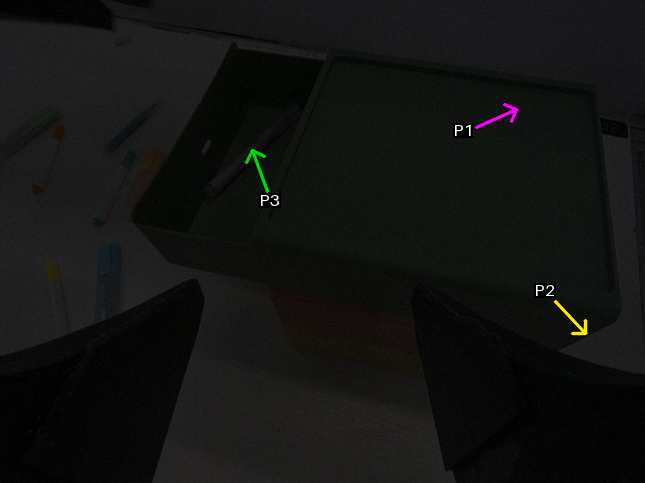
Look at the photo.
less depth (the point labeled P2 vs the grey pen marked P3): the point labeled P2
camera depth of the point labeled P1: 11 in
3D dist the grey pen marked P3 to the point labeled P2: 11 in
